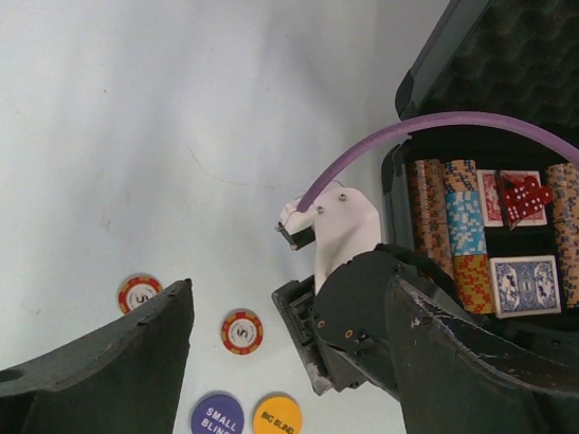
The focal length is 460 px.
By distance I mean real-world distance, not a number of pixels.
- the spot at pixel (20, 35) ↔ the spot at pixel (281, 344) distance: 15in
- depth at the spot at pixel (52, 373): 3in
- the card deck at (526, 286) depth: 20in
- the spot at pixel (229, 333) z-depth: 17in
